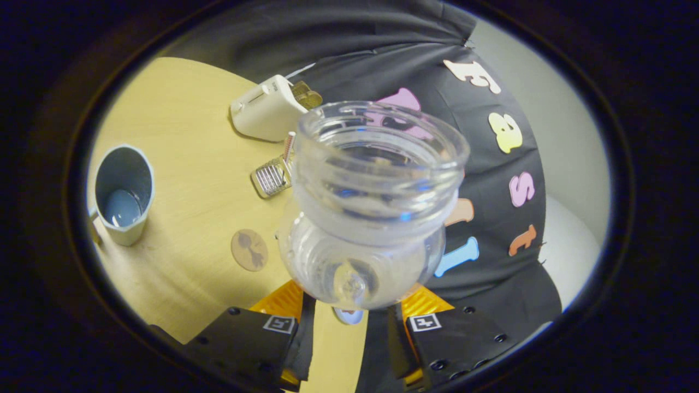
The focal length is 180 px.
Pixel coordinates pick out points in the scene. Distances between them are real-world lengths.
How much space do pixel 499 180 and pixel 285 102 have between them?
892mm

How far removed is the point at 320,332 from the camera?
29.3cm

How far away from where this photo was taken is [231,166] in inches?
12.19

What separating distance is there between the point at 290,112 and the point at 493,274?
1.22m

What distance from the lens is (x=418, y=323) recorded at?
2.40 inches

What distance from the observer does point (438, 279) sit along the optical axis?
770 mm

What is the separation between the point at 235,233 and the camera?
253 mm

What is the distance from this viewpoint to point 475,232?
694 mm

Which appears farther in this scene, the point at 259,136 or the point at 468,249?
the point at 468,249

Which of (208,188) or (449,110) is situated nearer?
(208,188)

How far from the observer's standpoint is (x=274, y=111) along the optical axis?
12.72 inches

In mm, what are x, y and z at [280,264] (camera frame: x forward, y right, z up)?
(320, -146, -140)

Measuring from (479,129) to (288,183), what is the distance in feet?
2.71

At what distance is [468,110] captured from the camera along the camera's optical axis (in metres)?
0.59

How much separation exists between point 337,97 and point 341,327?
3.266 ft

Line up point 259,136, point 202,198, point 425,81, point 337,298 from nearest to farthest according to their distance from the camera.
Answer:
1. point 337,298
2. point 202,198
3. point 259,136
4. point 425,81

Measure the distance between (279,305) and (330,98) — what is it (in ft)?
2.89

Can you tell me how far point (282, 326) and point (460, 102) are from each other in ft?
3.14

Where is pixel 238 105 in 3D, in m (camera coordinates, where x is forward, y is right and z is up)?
(0.306, -0.281, 0.277)

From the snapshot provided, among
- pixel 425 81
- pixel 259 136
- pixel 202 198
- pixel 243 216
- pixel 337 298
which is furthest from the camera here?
pixel 425 81

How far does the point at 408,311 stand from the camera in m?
0.08

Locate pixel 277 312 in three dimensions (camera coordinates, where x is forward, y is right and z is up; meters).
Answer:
(0.073, -0.041, -0.068)

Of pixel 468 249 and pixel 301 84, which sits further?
pixel 468 249
